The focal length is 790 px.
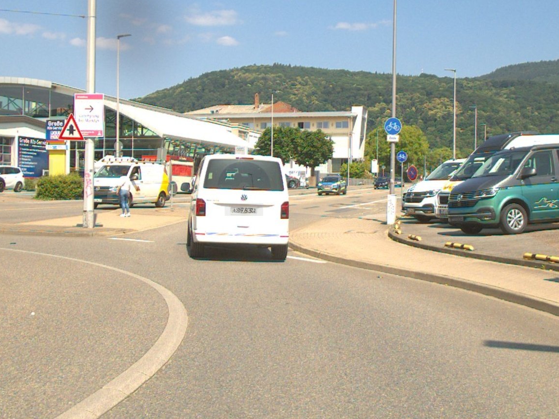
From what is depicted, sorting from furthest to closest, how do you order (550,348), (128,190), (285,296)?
(128,190) > (285,296) > (550,348)

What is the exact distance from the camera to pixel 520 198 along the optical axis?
18205 millimetres

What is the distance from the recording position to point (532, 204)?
1813 cm

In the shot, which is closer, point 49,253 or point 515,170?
point 49,253

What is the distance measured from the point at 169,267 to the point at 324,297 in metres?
3.95

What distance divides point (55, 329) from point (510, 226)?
1275 centimetres

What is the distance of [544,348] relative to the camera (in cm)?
752

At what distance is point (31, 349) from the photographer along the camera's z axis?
6562mm

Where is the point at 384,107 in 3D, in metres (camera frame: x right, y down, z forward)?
(3.66, -3.39, 27.42)

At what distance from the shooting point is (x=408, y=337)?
7854mm

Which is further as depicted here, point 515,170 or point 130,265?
point 515,170

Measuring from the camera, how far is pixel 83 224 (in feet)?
82.3

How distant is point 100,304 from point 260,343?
234cm

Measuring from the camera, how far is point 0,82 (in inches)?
3014

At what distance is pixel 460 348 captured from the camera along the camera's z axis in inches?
296

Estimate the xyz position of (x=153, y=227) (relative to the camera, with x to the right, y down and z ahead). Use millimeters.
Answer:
(-4002, 530, 24977)

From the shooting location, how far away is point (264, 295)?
10.3m

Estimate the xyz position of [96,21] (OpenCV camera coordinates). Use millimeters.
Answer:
(-5294, -5191, 22534)

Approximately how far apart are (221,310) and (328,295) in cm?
209

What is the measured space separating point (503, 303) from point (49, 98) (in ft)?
233

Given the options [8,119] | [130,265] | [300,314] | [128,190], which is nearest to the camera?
[300,314]

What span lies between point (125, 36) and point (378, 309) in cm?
3892

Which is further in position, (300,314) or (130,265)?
(130,265)
